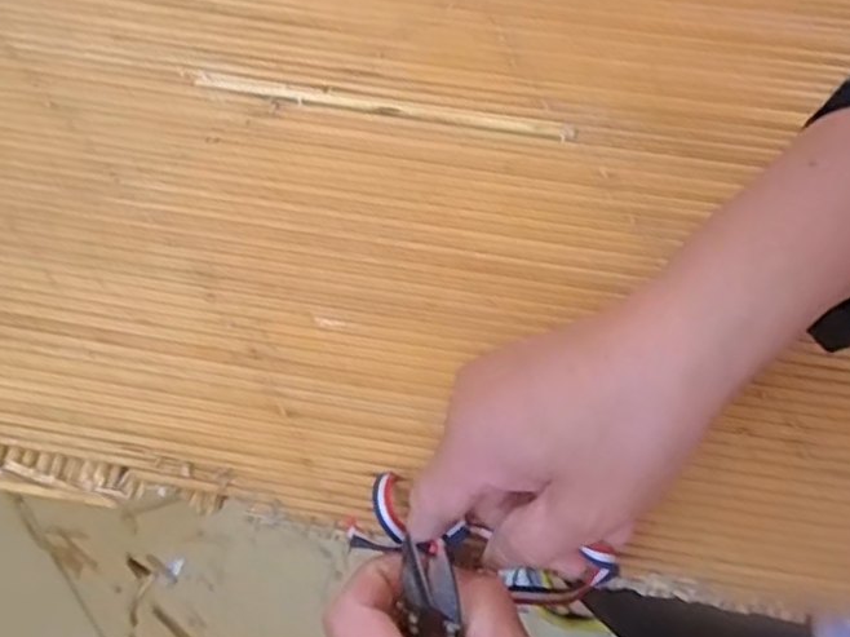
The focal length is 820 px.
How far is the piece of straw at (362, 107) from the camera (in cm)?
37.4
